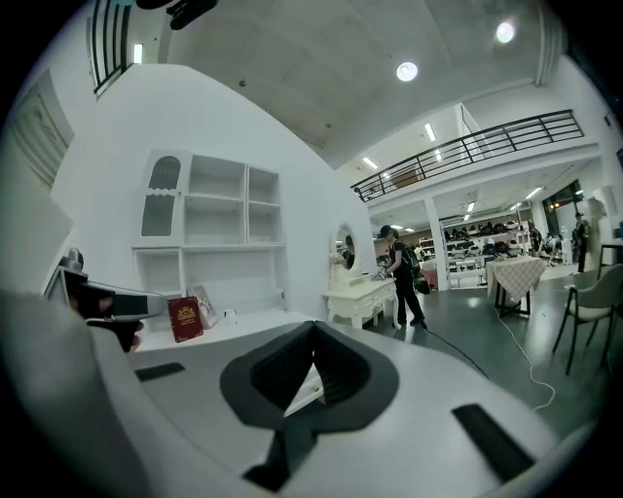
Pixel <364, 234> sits 237.7cm from the camera.
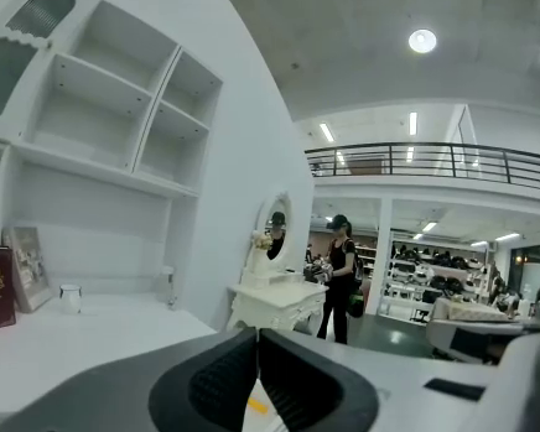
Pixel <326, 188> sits 454.3cm from the camera.
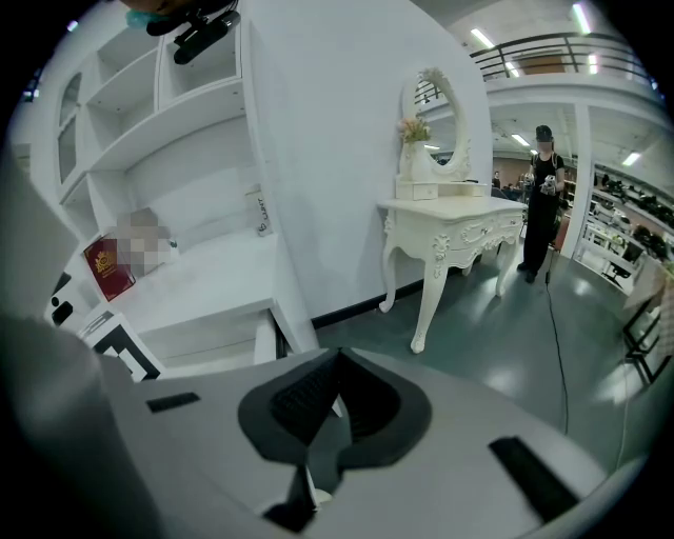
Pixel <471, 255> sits 58.9cm from the camera.
